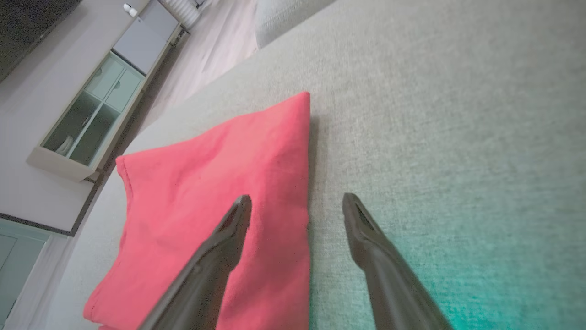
[request] Which is closer to where the photo was taken from, the cabinet near column 91, row 119 or the point at column 410, row 80?
[reply] The point at column 410, row 80
[request] Is the point at column 437, row 24 in front of the point at column 389, row 33, as seen from the camera? (yes/no)
[reply] Yes
[request] Which of the point at column 385, row 178 and the point at column 195, row 15 is at the greater distance from the camera?
[reply] The point at column 195, row 15
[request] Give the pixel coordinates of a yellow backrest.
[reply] Not in frame
[request] What depth does the camera see the red garment near column 205, row 183 at?
[reply] 145 mm
